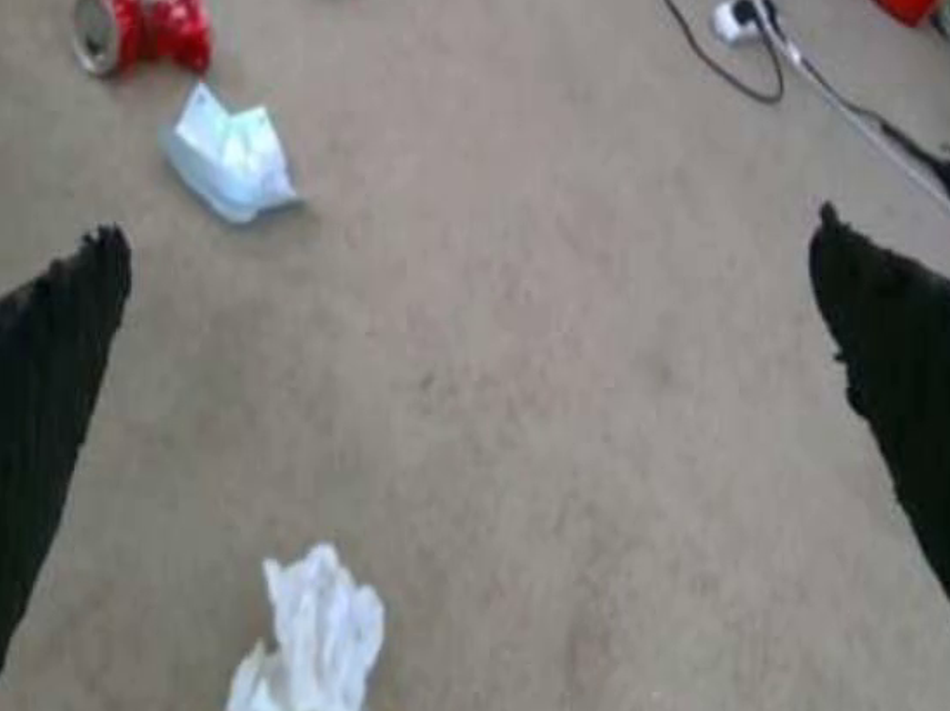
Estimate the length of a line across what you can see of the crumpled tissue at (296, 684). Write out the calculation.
Actual size ≈ 8.6 cm
Opposite edges: (227, 699), (373, 669)
Size in pixels = √((373 − 227)² + (699 − 669)²) = 149 px
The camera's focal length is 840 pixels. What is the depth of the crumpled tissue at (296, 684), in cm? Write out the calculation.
Distance from the camera = focal length × actual size / size in pixels = 840 × 8.6 / 149 = 48.5 cm
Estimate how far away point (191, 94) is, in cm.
76.7
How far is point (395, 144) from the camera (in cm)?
86.2
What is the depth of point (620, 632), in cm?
60.8
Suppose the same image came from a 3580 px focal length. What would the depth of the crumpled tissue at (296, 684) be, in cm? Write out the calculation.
Distance from the camera = focal length × actual size / size in pixels = 3580 × 8.6 / 149 = 206.6 cm
